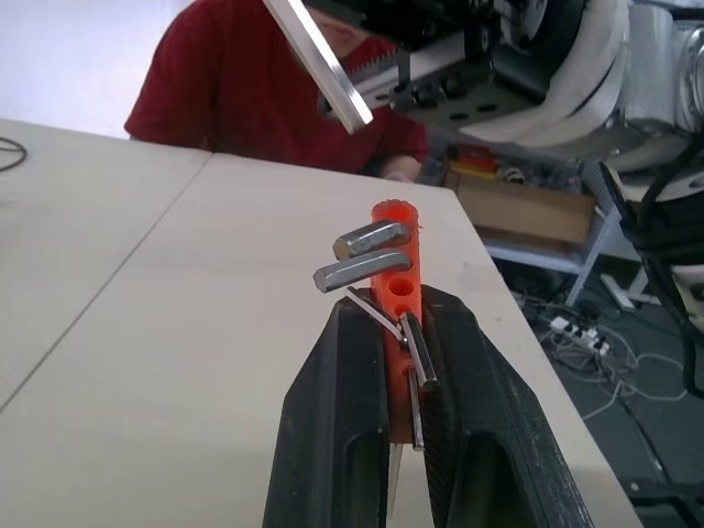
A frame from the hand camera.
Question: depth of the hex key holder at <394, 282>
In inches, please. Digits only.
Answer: 3.3

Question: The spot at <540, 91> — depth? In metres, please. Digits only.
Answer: 0.131

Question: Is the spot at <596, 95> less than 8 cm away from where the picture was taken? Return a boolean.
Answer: False

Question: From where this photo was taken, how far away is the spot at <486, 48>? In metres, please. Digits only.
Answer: 0.114

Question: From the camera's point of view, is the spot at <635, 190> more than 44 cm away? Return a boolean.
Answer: False

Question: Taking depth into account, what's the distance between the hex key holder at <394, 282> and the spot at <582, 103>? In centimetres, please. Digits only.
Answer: 10.8

